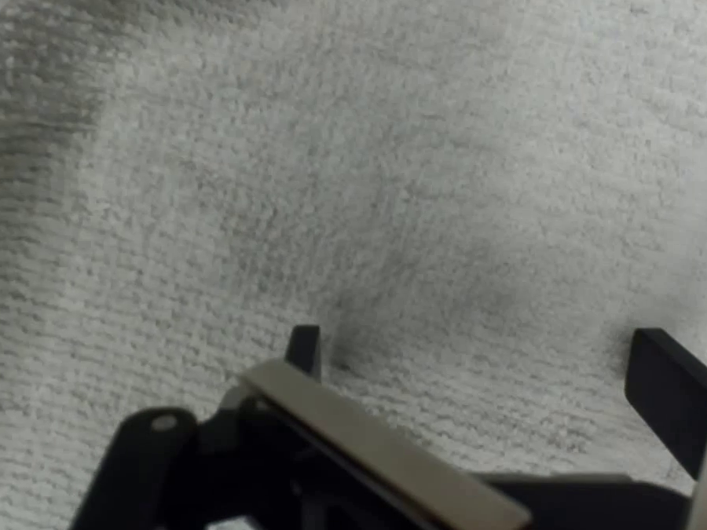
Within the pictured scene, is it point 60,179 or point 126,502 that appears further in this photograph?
point 60,179

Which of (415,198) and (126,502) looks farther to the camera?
(415,198)

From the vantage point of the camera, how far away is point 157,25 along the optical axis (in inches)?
6.52

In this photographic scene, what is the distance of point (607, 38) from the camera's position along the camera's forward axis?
0.154m

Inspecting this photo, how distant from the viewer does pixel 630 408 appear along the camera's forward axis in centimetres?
16.9

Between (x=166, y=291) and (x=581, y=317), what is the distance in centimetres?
12.3

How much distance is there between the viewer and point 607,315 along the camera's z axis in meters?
0.166

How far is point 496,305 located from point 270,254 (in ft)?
0.223

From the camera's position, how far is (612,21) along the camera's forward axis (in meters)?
0.153

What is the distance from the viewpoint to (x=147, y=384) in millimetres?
178

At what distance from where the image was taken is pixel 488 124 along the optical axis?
16.0cm

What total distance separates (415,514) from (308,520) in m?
0.028

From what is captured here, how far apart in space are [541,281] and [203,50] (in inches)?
4.59

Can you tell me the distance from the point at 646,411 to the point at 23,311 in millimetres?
182

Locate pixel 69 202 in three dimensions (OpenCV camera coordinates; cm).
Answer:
(-8.4, -1.9, 17.3)

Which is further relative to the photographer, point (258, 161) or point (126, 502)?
point (258, 161)

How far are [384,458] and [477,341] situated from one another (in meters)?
0.088

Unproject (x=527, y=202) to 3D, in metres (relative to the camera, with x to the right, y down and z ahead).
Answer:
(0.049, -0.018, 0.163)

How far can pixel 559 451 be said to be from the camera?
0.173m

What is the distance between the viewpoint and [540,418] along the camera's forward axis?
0.172 meters

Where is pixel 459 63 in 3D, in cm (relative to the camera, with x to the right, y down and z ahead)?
(2.9, -5.6, 15.8)
